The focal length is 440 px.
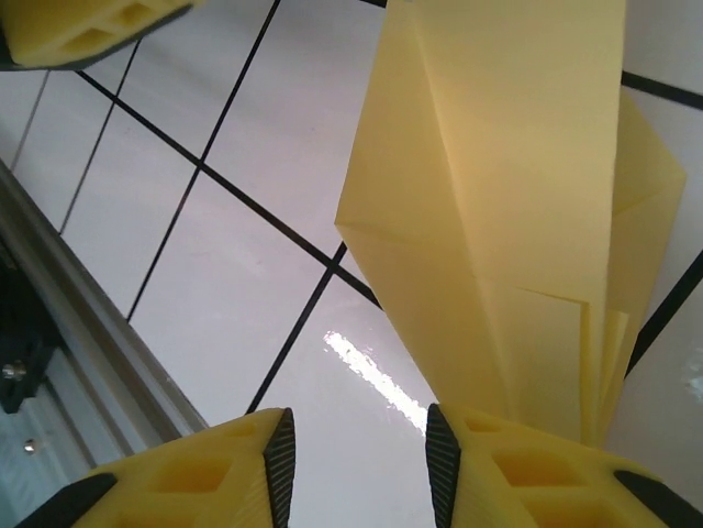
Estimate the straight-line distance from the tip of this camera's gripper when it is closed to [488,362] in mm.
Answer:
57

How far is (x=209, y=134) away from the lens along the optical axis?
0.728ft

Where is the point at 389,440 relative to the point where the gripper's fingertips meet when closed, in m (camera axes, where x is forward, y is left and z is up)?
(0.063, -0.012, -0.028)

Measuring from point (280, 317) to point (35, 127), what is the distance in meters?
0.281

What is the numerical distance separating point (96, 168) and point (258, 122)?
5.49 inches

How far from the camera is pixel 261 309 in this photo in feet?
0.634

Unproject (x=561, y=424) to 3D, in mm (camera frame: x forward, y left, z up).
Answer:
(118, -58, -43)

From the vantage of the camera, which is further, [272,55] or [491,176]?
[272,55]

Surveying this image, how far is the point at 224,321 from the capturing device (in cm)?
20.4

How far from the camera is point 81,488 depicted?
6.0 cm

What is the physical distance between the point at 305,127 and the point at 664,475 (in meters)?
0.173

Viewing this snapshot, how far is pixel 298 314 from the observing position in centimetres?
18.3

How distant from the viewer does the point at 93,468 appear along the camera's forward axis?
248mm

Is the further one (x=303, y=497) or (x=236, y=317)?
(x=236, y=317)

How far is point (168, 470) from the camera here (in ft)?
0.220

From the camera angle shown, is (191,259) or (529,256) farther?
(191,259)

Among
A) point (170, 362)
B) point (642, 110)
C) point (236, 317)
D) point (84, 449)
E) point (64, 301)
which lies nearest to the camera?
point (642, 110)

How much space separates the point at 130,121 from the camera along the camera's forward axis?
26.0 centimetres

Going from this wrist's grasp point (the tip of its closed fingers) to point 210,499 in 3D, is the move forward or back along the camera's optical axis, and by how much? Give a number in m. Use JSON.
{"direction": "back", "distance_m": 0.036}

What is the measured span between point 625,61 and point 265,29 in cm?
15.6

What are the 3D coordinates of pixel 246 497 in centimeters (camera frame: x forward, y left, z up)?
(6.0, 1.5, -3.2)

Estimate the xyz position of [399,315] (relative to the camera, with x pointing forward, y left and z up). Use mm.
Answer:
(136, -15, -15)

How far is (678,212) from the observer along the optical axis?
11.8 cm

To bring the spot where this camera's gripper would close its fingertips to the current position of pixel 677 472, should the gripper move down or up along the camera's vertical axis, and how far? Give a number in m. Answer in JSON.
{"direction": "down", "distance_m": 0.019}

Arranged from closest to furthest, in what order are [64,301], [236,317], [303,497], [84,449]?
1. [303,497]
2. [236,317]
3. [84,449]
4. [64,301]

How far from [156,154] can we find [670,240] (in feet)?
0.791

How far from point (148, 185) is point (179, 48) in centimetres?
7.8
